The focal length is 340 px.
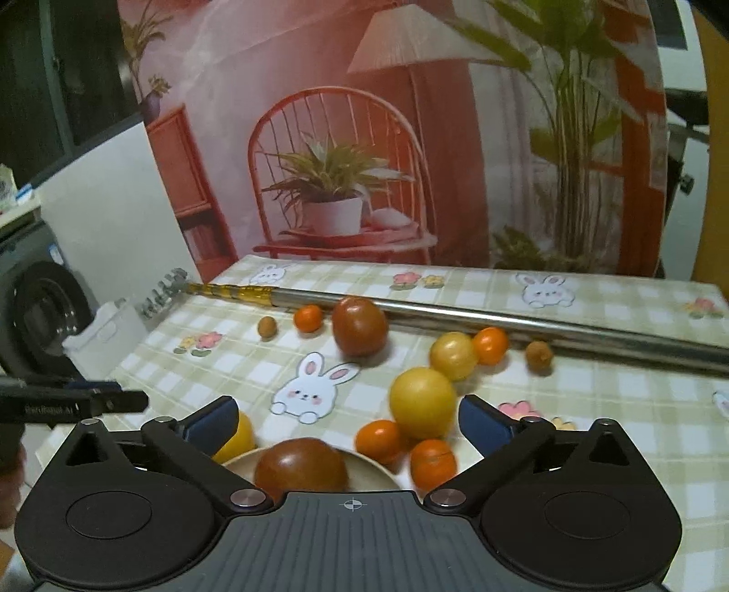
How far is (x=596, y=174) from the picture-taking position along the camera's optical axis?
44.7cm

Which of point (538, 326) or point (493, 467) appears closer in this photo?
point (493, 467)

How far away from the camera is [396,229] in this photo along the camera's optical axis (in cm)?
68.9

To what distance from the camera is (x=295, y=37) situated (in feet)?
1.59

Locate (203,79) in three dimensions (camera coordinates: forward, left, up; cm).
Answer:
(59.2, 33.9, 55.4)

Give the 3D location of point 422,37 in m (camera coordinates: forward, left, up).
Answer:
(0.425, -0.124, 0.483)

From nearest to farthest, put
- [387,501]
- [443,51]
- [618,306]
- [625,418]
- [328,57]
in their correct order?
1. [387,501]
2. [625,418]
3. [618,306]
4. [443,51]
5. [328,57]

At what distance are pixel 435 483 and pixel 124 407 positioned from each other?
233 mm

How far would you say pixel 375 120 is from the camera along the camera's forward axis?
558 millimetres

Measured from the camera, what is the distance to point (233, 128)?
25.78 inches

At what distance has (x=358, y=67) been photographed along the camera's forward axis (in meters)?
0.50

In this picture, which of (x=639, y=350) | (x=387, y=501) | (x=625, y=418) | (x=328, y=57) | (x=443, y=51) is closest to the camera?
(x=387, y=501)

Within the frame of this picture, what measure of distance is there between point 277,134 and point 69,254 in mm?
1214

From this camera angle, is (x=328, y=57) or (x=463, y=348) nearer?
(x=463, y=348)

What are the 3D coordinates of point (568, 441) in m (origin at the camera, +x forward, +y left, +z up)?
(0.072, -0.058, -0.033)

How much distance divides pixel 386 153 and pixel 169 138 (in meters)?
0.58

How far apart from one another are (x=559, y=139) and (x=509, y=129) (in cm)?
9.2

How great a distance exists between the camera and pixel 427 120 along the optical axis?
1.724ft

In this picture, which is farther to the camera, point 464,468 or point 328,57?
point 328,57

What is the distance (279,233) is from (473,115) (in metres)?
0.51

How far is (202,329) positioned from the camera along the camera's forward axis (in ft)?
1.60

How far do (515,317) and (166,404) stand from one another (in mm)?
406

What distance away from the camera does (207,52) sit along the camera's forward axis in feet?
1.79
